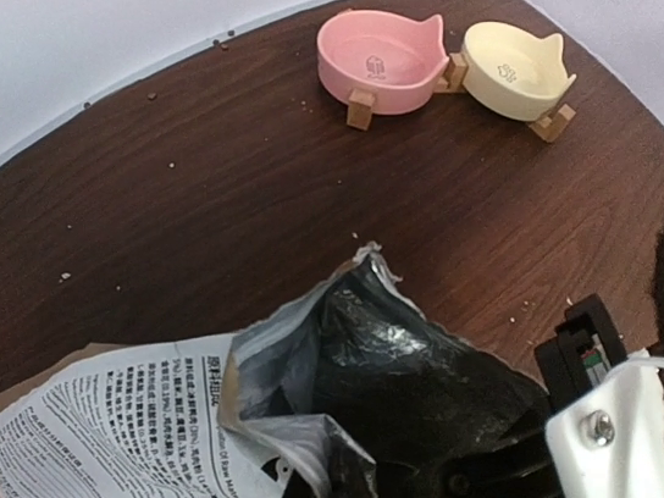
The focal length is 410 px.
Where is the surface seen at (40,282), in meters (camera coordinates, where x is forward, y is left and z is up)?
(0.296, 0.254, -0.028)

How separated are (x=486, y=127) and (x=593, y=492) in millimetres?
413

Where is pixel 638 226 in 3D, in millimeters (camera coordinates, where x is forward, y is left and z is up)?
(377, -348, 27)

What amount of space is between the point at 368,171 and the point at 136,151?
0.22 metres

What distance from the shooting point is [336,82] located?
1.189ft

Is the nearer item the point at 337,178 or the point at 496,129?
the point at 337,178

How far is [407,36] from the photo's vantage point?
1.301 feet

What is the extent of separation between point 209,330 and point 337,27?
12.50 inches

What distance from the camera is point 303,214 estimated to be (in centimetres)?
34.3

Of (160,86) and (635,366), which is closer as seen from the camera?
(635,366)

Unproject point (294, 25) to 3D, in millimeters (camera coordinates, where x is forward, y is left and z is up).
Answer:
(455, 45, 276)

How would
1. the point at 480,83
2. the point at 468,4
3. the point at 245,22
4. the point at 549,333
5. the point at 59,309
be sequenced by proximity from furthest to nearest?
the point at 468,4 → the point at 245,22 → the point at 480,83 → the point at 549,333 → the point at 59,309

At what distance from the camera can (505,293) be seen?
0.33m

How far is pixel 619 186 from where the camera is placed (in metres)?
0.40

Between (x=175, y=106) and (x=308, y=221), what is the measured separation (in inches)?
7.58

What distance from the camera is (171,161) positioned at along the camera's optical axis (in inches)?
14.00

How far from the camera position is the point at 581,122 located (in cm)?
43.3

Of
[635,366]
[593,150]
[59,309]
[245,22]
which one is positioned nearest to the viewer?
[635,366]

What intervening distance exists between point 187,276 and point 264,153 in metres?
0.13

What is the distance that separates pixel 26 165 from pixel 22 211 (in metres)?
0.06

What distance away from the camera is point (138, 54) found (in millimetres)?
406

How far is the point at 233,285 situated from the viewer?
31.3cm

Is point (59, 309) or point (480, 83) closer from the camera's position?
point (59, 309)
